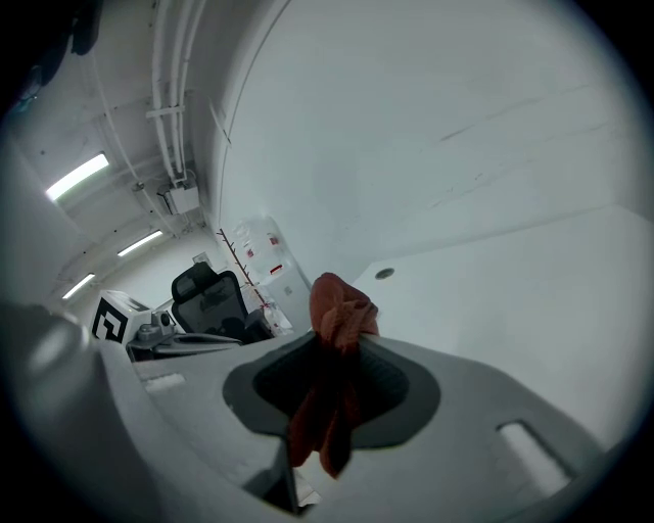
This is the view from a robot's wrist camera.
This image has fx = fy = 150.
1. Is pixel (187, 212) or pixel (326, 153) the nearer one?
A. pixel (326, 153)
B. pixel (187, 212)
A
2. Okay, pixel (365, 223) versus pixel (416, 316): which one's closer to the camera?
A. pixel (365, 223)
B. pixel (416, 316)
B
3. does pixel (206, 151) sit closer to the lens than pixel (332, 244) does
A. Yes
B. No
B
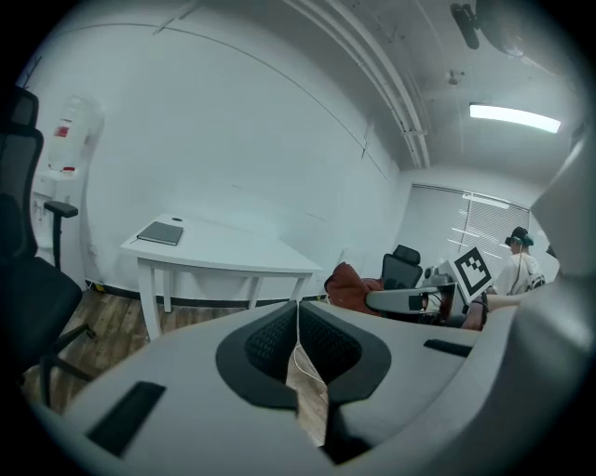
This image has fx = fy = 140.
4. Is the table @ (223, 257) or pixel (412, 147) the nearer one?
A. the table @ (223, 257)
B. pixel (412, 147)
A
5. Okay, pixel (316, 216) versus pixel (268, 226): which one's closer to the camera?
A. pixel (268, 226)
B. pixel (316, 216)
A
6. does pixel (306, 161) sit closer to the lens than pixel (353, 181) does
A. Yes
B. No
A
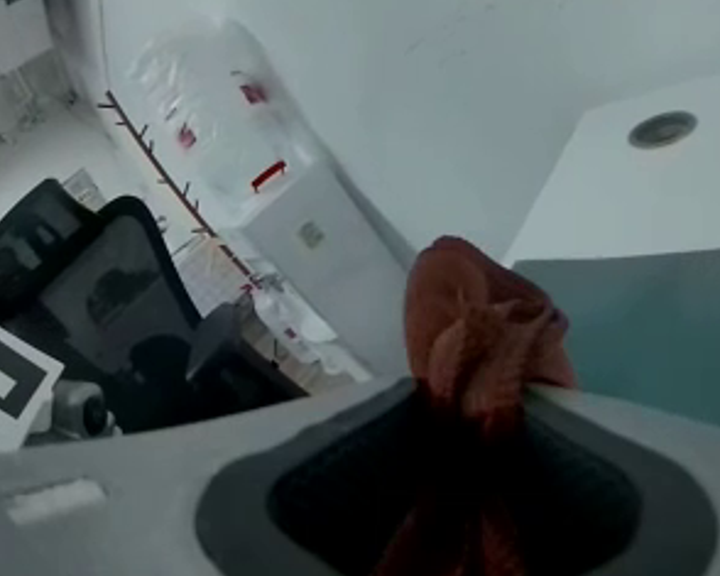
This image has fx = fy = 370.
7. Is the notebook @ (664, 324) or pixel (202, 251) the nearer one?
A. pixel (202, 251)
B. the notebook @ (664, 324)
B
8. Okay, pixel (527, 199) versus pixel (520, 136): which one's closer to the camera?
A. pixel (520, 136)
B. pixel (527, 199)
A
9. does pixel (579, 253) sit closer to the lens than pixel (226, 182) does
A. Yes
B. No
A
